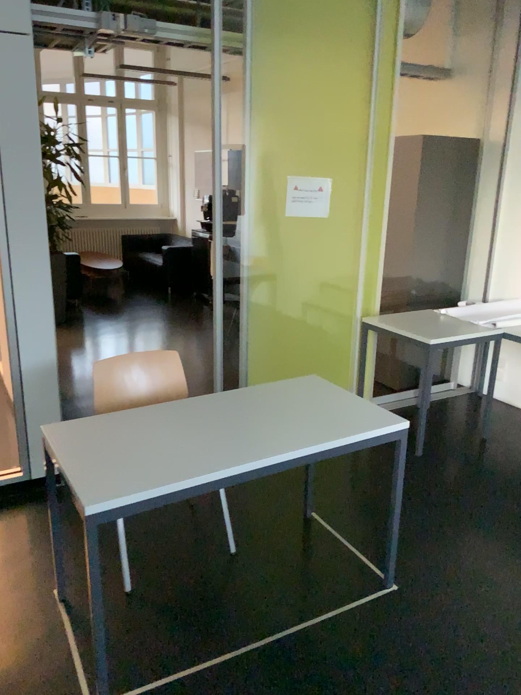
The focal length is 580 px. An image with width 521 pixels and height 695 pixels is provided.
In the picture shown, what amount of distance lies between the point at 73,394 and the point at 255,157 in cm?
229

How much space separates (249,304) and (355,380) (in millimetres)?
1017

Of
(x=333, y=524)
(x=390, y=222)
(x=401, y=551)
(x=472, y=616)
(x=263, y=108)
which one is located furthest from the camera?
(x=390, y=222)

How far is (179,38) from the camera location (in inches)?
130

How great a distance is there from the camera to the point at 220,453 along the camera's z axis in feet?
6.15

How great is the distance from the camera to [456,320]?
149 inches

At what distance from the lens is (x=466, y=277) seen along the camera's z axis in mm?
4453

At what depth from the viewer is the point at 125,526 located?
2643mm

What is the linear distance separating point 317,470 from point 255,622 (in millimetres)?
1246

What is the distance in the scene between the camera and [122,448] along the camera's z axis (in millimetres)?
1890

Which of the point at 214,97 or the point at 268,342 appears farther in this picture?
the point at 268,342

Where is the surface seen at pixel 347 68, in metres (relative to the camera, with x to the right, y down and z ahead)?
(0.51, -1.58, 3.36)

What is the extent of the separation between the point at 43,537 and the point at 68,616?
0.55 m

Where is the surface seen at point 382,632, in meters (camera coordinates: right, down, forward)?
(0.45, 1.07, 2.10)

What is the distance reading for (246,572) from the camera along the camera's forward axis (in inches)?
94.4

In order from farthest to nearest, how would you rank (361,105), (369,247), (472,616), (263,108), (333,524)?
(369,247) > (361,105) > (263,108) > (333,524) > (472,616)

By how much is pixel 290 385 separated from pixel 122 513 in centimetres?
106

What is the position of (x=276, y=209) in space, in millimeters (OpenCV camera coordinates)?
(102, -767, 3385)

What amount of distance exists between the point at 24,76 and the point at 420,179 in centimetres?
269

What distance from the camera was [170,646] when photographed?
2018mm

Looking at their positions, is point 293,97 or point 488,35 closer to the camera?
point 293,97

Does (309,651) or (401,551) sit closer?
(309,651)

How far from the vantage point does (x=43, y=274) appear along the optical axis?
2.79m
